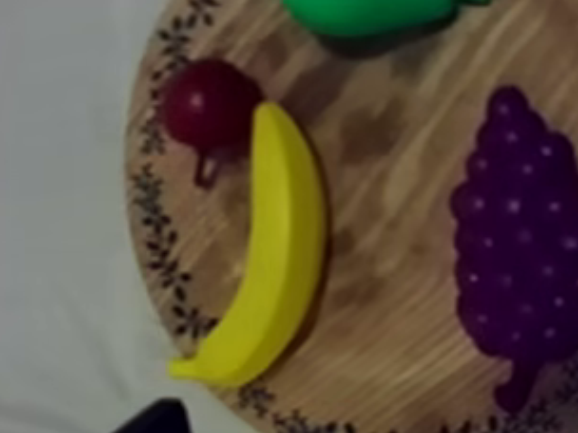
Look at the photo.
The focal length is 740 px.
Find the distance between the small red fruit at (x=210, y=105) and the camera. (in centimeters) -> 37.5
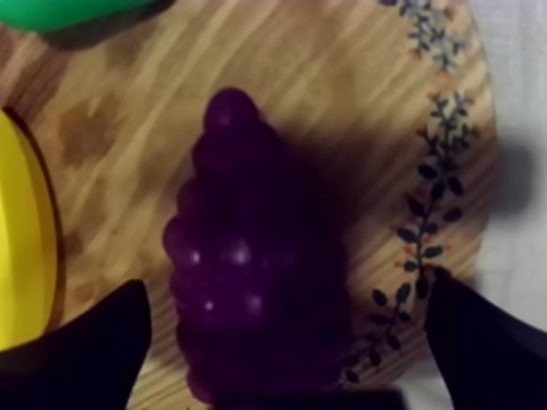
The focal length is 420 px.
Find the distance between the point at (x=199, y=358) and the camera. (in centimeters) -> 13.9
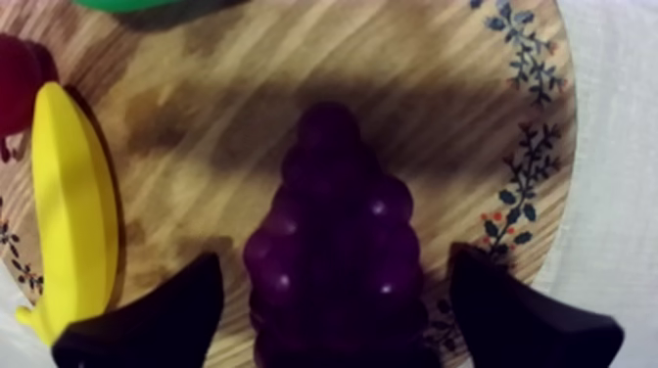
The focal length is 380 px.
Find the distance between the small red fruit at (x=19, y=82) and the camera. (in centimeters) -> 12.0
